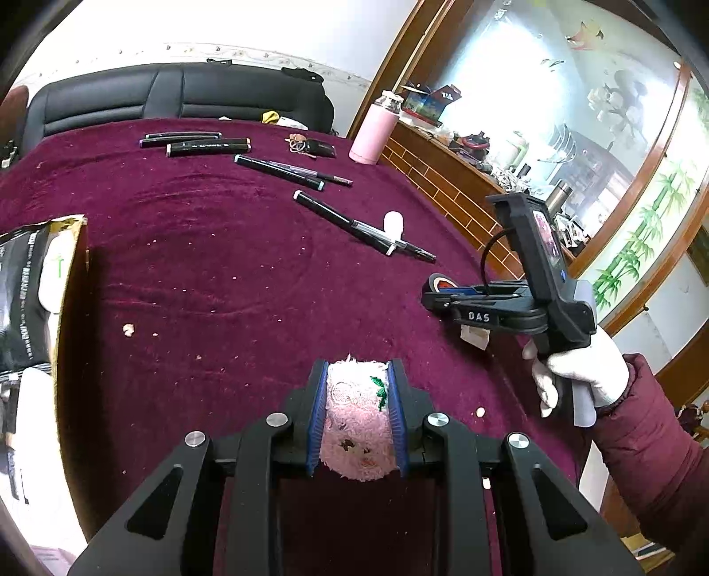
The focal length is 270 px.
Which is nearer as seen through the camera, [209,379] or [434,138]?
[209,379]

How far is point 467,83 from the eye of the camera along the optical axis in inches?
37.80

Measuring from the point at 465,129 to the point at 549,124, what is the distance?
0.421m

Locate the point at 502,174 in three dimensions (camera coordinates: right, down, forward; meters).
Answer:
(0.547, -0.468, 0.826)

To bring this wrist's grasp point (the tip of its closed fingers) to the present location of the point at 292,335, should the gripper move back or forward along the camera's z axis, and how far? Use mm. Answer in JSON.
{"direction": "forward", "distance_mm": 72}

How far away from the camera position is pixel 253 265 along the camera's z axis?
0.760 ft

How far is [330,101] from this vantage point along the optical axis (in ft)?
4.248

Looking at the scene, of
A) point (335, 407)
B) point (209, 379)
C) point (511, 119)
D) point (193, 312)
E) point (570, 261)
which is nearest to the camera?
point (335, 407)

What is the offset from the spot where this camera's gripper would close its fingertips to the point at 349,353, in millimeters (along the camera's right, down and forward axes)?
(-5, 7, 81)

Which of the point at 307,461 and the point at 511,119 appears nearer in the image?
the point at 307,461

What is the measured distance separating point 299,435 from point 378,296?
210mm

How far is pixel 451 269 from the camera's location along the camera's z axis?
387 millimetres

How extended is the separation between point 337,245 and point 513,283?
20.0 centimetres

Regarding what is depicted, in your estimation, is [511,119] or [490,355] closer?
[490,355]

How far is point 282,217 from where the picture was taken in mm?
298

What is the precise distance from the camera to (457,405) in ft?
0.715

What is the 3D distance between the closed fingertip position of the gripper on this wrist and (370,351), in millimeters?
93

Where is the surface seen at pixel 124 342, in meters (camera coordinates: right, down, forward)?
(-0.156, 0.028, 0.133)

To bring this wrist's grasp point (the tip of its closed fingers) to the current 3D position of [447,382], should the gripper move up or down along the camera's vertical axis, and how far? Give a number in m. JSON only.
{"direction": "down", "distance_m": 0.040}

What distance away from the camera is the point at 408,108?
1060mm

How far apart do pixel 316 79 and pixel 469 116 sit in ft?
2.923

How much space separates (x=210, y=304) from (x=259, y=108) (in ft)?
4.574

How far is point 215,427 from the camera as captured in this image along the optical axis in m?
0.133

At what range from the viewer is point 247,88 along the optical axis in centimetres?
97.9

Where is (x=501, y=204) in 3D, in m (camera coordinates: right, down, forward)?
(0.108, -0.071, 0.172)

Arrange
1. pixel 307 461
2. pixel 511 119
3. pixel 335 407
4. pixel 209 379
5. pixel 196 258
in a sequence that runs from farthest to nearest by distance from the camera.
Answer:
pixel 511 119 > pixel 196 258 > pixel 209 379 > pixel 335 407 > pixel 307 461

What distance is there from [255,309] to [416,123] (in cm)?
128.7
